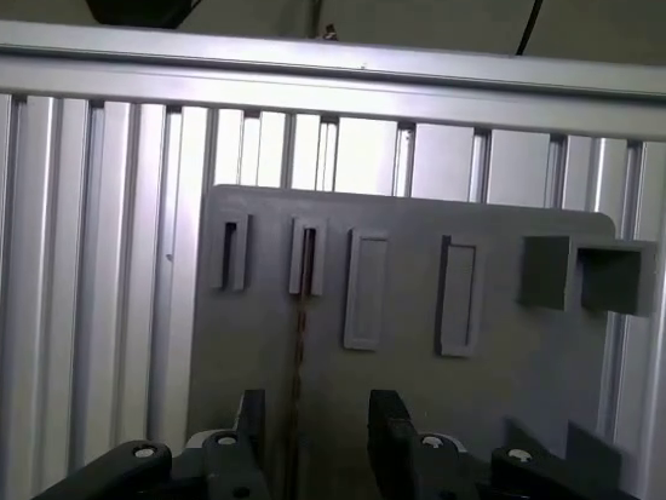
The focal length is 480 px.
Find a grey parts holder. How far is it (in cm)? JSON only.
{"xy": [417, 314], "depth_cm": 23.7}
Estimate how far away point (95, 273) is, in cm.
24.6
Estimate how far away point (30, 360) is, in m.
0.246
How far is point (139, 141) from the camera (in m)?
0.243
